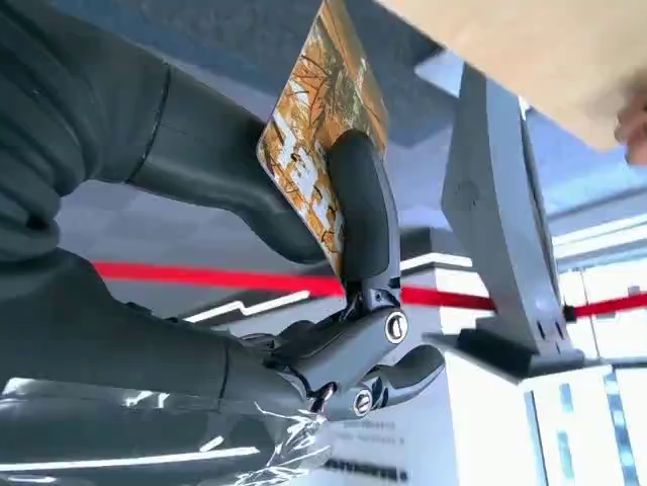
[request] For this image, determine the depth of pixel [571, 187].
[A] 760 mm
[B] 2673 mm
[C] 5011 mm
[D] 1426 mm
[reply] [B]
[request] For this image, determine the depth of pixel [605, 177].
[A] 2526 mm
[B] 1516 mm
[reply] [A]
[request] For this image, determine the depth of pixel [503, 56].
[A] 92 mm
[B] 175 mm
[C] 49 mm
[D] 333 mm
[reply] [D]
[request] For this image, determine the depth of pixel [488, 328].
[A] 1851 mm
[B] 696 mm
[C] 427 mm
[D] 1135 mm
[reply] [D]
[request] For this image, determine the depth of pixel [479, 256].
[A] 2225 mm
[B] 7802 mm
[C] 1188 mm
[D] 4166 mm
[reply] [C]
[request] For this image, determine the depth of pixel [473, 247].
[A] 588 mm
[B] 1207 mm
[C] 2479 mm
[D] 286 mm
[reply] [B]
